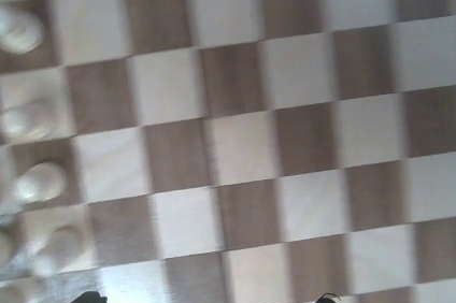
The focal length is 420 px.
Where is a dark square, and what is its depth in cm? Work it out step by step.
Location: (157, 11)
Edge pixels: (129, 19), (186, 11)
Size in the image = √((186 - 129)² + (19 - 11)²) = 58 px
Real size ≈ 2.5 cm
Depth = focal length · real size / size in the image = 420 · 2.5 / 58 = 18.1 cm
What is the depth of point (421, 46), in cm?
18.9
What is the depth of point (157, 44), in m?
0.18
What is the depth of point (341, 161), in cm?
19.3
